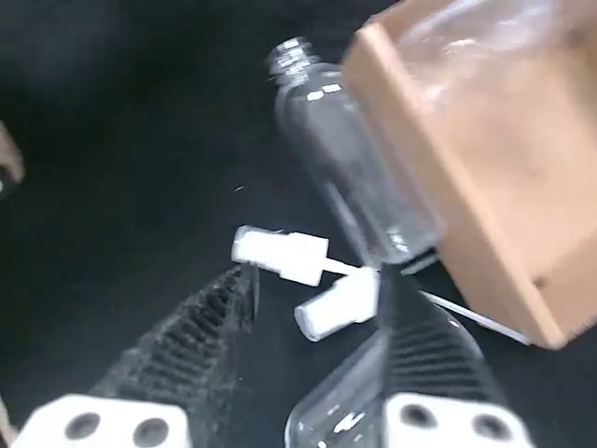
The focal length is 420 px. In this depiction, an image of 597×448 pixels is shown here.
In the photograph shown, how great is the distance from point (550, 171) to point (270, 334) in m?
0.19

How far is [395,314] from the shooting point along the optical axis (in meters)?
0.11

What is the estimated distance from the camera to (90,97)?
0.21 meters

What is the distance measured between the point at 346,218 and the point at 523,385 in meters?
0.14

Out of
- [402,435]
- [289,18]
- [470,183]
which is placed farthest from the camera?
[289,18]

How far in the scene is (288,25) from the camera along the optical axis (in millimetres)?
232

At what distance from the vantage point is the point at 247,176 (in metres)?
0.22

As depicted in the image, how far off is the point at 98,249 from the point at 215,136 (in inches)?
3.16

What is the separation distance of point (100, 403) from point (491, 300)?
7.42 inches

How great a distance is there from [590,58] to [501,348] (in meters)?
0.18

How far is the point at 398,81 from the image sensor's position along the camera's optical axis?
0.19 m

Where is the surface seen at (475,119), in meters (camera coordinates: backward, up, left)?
(-0.250, 0.059, -0.107)

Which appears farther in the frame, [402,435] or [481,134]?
[481,134]

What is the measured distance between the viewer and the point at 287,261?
209mm

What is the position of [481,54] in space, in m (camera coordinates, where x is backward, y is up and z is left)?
(-0.250, 0.097, -0.111)

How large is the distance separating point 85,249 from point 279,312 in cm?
9.9

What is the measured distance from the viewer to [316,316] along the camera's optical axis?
0.20 metres

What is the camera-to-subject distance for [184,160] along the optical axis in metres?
0.22

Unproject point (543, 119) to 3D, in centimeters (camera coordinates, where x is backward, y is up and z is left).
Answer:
(-25.7, 6.1, -15.2)

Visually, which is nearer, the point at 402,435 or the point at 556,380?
the point at 402,435

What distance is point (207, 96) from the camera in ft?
0.72

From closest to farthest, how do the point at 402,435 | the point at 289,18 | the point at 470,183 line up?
the point at 402,435 < the point at 470,183 < the point at 289,18

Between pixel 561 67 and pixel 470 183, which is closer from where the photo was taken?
pixel 470 183
